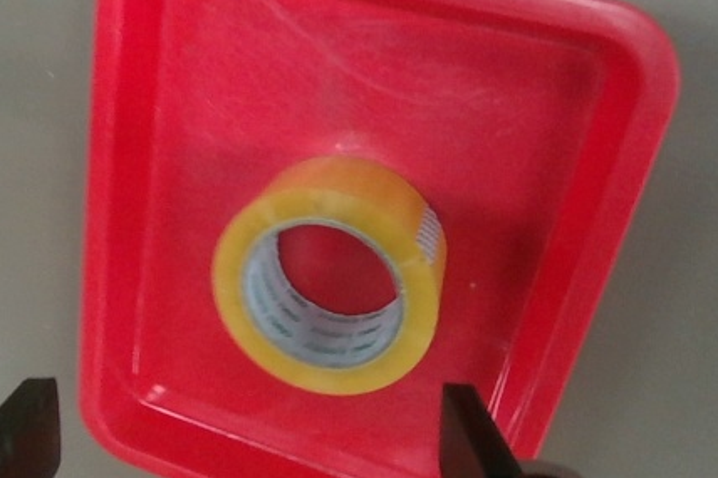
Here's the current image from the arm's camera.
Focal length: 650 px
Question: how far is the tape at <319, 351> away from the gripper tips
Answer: About 17.6 centimeters from the tape at <319, 351>.

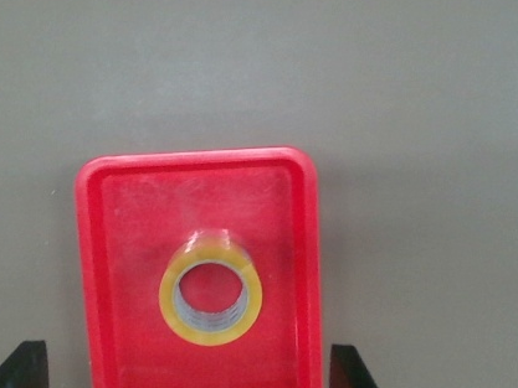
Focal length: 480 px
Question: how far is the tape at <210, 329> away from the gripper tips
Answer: About 37.9 centimeters from the tape at <210, 329>.

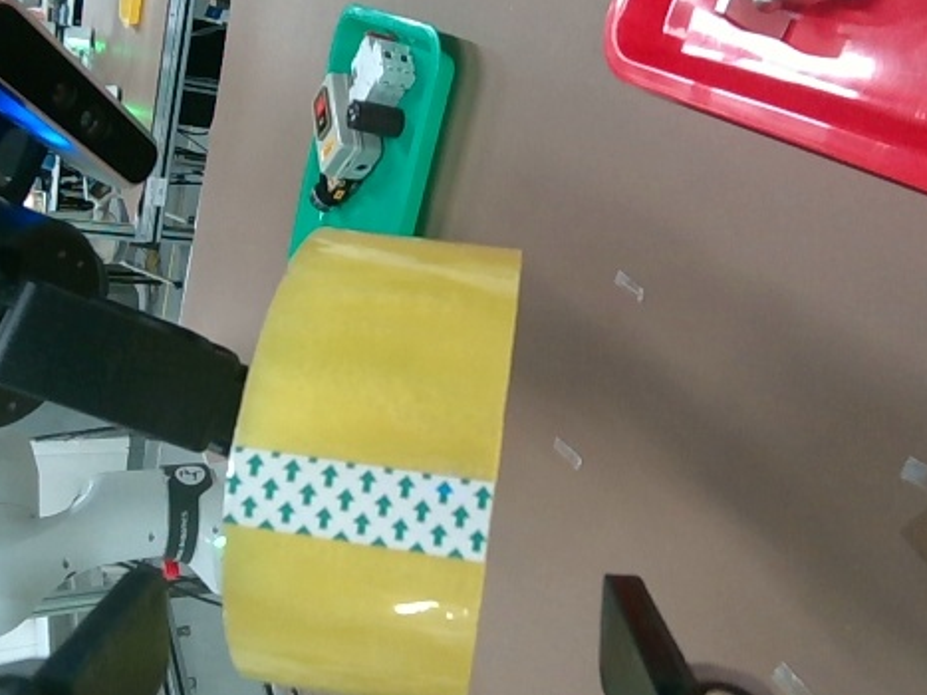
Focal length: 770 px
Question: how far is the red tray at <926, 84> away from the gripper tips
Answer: About 32.9 centimeters from the red tray at <926, 84>.

